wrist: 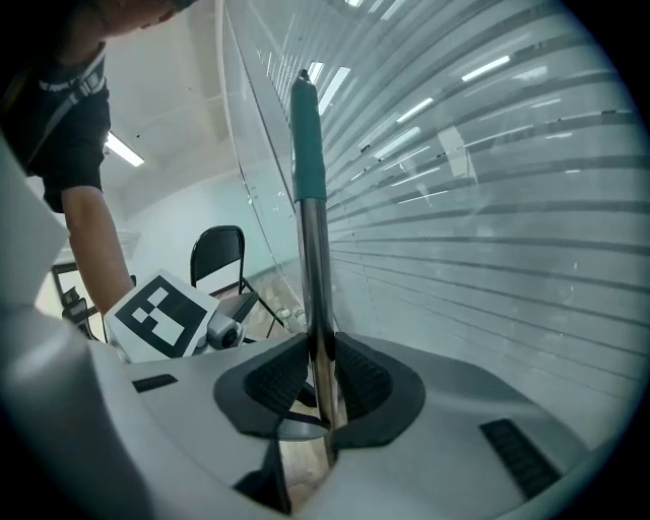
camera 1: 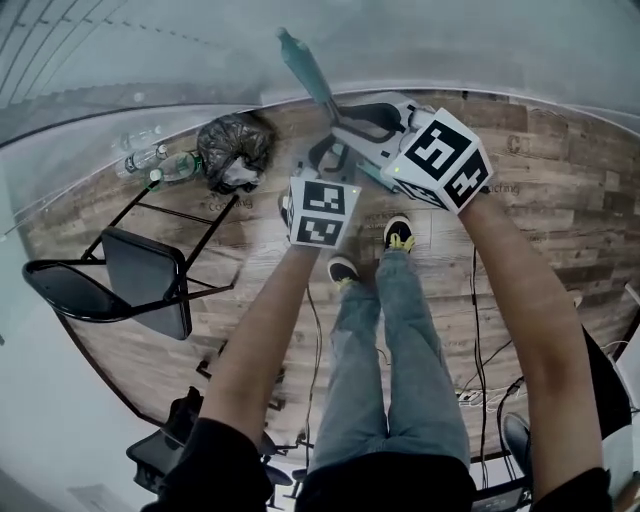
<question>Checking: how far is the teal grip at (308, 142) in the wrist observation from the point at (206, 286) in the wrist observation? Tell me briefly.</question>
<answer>Just about 154.8 inches.</answer>
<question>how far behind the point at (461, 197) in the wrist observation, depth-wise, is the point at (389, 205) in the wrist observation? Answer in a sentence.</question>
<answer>That's about 2.9 inches.</answer>
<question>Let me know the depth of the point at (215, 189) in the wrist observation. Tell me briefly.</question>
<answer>About 114.3 inches.</answer>
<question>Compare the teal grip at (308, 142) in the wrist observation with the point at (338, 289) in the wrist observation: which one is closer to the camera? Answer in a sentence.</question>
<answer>Pretty sure it's the teal grip at (308, 142) in the wrist observation.</answer>
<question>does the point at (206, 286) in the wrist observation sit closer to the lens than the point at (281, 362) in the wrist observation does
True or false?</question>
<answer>false</answer>
